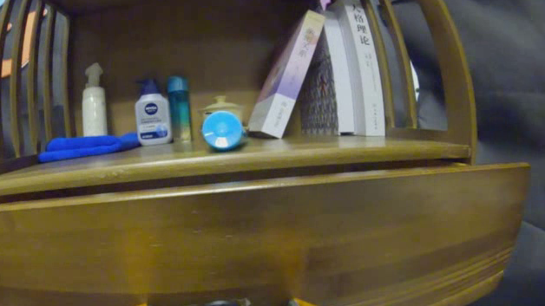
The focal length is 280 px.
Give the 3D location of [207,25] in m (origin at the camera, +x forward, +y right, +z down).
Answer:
(0.542, -0.123, -0.328)

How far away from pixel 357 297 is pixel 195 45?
0.579 meters

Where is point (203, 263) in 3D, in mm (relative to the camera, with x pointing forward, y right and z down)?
(120, -32, 60)

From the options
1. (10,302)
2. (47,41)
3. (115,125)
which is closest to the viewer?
(10,302)

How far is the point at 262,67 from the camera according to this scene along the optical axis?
1.893 ft

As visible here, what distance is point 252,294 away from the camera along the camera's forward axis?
5.05 inches

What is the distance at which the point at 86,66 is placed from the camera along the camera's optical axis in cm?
47.4

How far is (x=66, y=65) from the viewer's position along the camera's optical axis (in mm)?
422

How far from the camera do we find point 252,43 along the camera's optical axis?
0.570 m

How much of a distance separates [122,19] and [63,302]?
62.4cm

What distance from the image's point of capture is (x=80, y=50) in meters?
0.464

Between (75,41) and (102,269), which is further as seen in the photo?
(75,41)

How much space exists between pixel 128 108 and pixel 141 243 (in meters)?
0.484

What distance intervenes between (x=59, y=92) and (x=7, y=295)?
0.476m

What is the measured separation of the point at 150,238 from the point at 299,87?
0.327 meters

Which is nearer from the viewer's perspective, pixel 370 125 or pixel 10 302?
pixel 10 302

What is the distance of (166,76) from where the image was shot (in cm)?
53.0

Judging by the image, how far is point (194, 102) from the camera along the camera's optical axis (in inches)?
21.53

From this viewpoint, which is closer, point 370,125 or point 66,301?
point 66,301

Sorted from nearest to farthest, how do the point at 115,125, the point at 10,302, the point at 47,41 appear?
1. the point at 10,302
2. the point at 47,41
3. the point at 115,125

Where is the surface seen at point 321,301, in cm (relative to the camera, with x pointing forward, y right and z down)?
(14.0, 3.3, 9.6)

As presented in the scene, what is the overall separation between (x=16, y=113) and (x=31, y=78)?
9.0 cm

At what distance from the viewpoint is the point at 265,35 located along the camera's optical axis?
0.574 m
